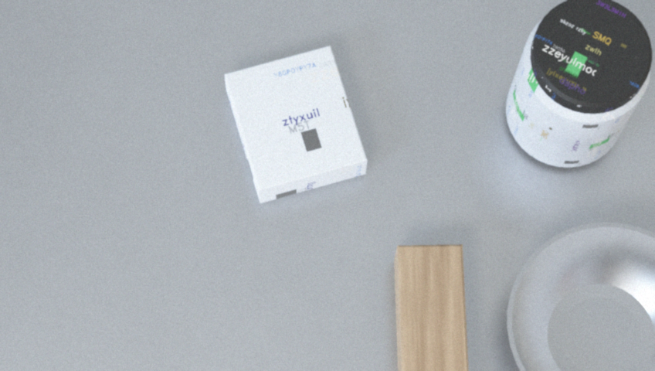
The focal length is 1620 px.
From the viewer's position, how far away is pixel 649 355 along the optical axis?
39.61 inches

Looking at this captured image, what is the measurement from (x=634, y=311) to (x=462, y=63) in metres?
0.20

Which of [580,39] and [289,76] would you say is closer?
[580,39]

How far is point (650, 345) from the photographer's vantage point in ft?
3.31

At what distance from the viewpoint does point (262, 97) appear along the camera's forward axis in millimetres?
1025

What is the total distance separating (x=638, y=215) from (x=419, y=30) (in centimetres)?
18.7

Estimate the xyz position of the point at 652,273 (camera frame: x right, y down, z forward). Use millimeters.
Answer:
(202, 54, 1008)

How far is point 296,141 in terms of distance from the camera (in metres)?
1.02

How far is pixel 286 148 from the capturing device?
1015mm

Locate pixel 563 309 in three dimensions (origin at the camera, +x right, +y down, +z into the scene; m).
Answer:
(0.147, 0.077, 1.014)

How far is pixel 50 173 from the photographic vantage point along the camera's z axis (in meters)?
1.04

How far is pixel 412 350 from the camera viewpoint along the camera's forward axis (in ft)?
3.19

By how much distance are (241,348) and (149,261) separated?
0.08 metres

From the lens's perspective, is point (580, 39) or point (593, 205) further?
point (593, 205)

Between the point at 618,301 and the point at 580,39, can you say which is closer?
the point at 580,39

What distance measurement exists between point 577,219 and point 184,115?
0.858ft

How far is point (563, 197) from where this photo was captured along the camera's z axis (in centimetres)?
104.0

